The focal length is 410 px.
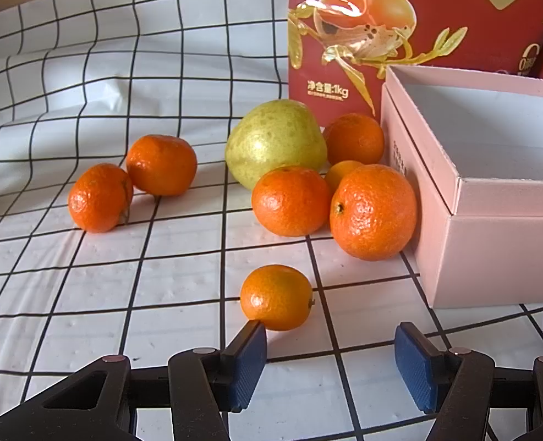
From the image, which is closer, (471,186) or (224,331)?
(471,186)

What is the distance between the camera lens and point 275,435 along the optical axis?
5.25 inches

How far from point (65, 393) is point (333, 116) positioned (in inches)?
12.88

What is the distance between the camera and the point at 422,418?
0.432ft

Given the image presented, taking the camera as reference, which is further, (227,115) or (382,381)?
(227,115)

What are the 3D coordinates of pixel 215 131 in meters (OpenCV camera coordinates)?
(-0.052, -0.081, 0.371)

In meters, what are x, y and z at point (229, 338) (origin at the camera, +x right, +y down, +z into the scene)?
(-0.019, 0.051, 0.174)

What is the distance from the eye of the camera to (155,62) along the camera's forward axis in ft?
1.174

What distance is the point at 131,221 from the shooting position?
0.259m

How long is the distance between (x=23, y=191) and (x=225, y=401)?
31.3cm

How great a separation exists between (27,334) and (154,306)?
0.073 metres

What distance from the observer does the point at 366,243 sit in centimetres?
19.0

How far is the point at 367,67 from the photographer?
31.9 cm

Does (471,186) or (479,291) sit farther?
(479,291)

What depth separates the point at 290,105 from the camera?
0.244 m

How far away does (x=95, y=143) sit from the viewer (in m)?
0.344

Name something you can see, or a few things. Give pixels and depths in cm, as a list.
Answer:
- small orange (277,297): 16.2 cm
- green pear (275,143): 23.8 cm
- large orange (373,211): 18.6 cm

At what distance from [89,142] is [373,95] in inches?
9.93
